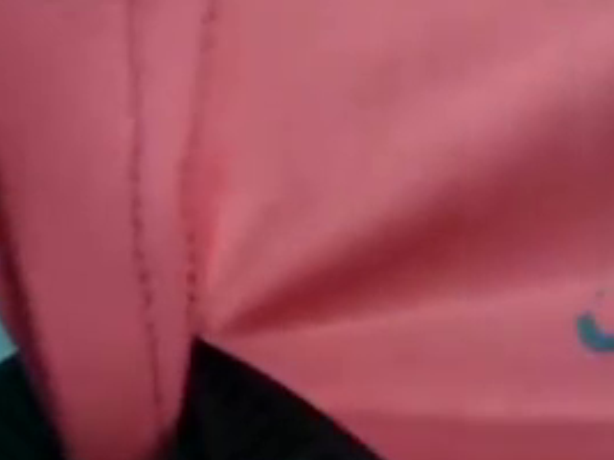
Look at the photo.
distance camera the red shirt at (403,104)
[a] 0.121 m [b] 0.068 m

[a] 0.121 m

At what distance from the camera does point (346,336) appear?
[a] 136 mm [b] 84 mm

[a] 136 mm

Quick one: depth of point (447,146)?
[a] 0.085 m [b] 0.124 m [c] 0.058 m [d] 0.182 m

[b] 0.124 m

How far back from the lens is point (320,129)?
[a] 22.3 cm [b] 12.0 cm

[b] 12.0 cm

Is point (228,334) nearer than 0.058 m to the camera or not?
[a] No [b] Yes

[a] No

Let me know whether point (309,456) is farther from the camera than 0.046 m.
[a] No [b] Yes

[b] Yes

